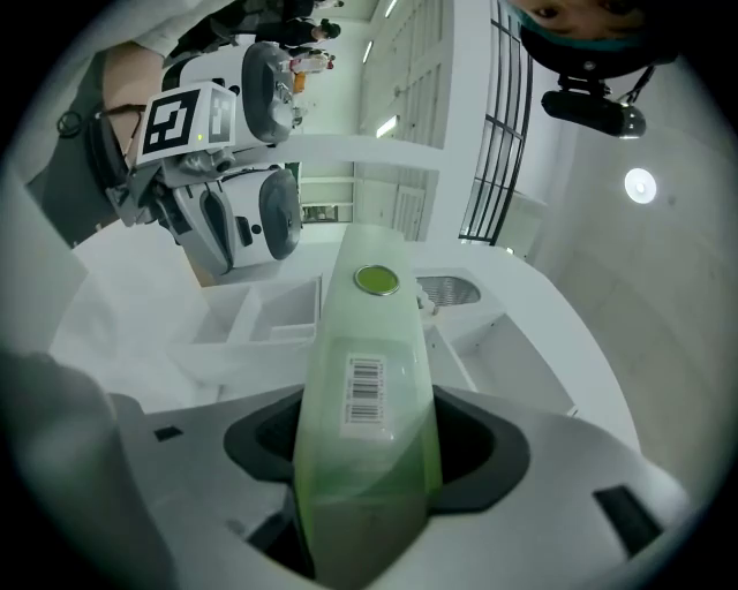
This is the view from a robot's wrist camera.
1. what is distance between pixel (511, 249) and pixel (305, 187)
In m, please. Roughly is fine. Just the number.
6.13
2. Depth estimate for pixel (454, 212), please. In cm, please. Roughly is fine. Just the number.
176
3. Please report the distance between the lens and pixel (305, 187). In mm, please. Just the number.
4815
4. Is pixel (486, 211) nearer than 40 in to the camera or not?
nope
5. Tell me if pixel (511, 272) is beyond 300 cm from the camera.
nope
